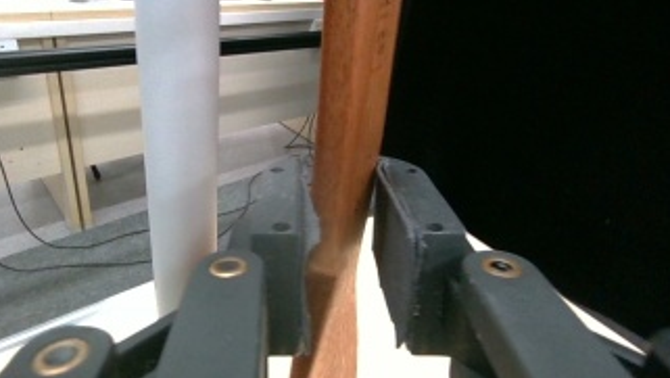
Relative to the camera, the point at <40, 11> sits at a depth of one hundred six centimetres.
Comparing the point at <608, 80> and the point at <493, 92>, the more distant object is the point at <493, 92>.
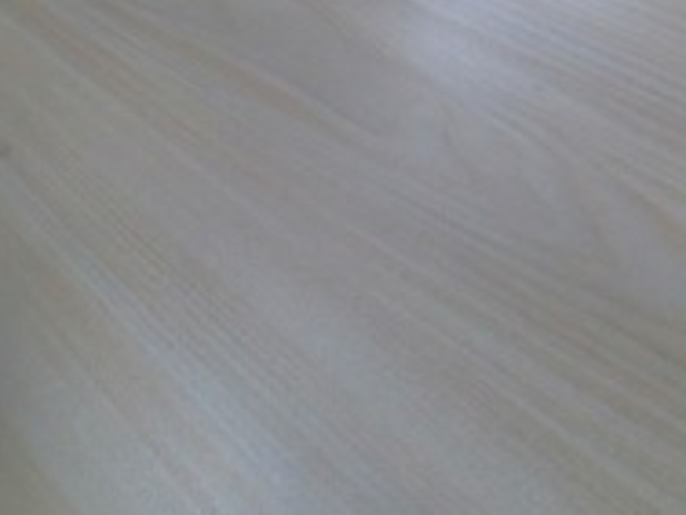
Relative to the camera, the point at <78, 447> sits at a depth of seventeen centimetres.
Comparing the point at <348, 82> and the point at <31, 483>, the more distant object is the point at <348, 82>.
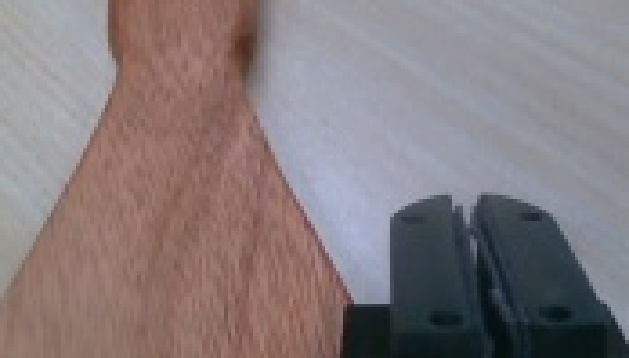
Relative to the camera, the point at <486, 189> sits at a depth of twelve centimetres.
